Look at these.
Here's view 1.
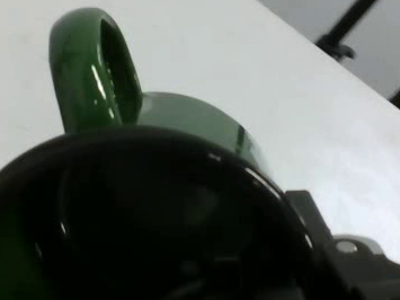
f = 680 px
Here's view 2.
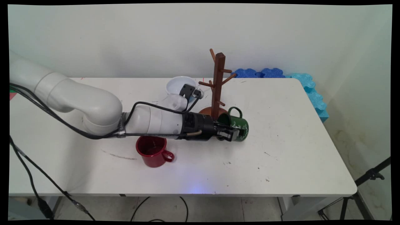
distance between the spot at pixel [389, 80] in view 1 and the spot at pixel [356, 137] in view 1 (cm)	51.9
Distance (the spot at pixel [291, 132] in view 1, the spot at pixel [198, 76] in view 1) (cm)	7.9
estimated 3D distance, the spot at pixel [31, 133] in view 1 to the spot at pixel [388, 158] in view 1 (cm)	29.6
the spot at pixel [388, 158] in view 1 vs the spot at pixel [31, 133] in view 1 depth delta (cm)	17.4
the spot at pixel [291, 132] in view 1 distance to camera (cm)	49.7
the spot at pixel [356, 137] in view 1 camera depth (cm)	54.0
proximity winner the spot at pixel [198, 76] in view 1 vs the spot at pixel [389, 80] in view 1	spot at pixel [198, 76] in view 1
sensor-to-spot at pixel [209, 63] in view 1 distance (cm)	49.4
